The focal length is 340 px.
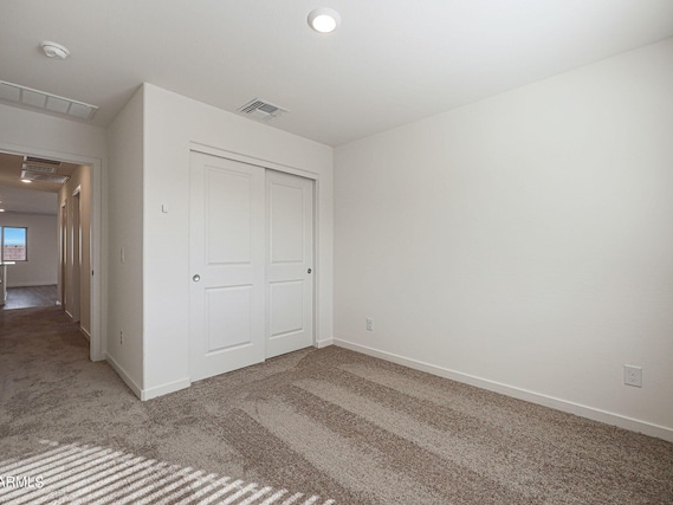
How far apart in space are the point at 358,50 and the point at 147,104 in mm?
1713

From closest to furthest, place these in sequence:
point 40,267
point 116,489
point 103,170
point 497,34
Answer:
point 116,489, point 497,34, point 103,170, point 40,267

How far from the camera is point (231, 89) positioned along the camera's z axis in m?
2.78

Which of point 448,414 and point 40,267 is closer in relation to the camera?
point 448,414

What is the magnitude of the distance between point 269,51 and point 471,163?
6.21 feet

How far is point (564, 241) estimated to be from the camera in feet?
8.21

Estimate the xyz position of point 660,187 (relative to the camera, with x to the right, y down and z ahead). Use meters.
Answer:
(2.06, -0.41, 2.14)

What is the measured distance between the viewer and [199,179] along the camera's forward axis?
3.07 metres

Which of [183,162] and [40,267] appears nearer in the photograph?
[183,162]

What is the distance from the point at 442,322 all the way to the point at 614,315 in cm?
129

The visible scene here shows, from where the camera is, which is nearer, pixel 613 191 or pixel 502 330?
pixel 613 191

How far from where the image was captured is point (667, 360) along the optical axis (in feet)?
6.95

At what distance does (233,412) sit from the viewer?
2.45 meters

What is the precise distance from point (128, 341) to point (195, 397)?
0.88m

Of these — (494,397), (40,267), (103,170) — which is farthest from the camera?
(40,267)

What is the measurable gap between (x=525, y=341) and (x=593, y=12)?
2.21m

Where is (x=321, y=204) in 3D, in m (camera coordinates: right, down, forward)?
(-0.19, -0.60, 4.15)

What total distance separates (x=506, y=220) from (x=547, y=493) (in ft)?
6.16

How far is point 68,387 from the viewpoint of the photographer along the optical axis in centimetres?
289

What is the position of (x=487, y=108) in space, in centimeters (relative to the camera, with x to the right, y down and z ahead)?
(130, -124, 290)

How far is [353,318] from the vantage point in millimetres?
4054

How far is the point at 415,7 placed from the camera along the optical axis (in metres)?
1.88

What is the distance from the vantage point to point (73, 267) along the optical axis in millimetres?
5552
